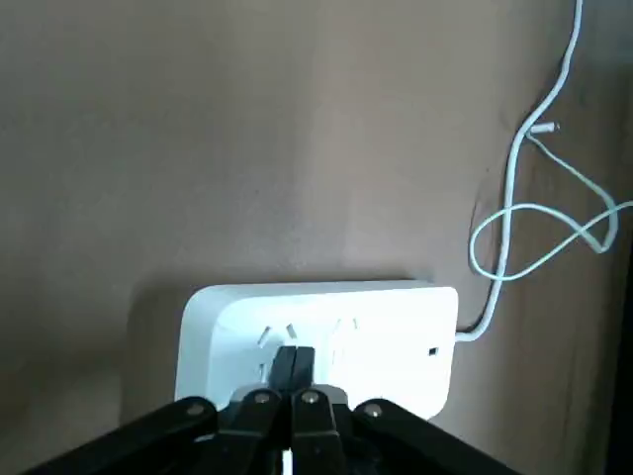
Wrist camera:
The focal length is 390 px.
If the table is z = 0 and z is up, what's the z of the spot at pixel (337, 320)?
Its height is 2.9 cm.
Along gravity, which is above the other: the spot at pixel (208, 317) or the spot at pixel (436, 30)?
The spot at pixel (208, 317) is higher.
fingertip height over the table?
I'd estimate 3.6 cm.
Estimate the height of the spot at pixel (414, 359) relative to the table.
Its height is 3.0 cm.
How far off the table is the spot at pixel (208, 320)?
It's 2.3 cm up.
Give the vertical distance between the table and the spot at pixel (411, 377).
Its height is 3.0 cm.
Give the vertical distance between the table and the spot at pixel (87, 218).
It's 0.0 cm up.
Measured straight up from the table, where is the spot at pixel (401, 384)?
It's 3.0 cm up.
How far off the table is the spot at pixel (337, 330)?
It's 2.9 cm up.
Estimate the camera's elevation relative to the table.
It's 15.1 cm up.
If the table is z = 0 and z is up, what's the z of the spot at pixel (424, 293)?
It's 2.9 cm up.
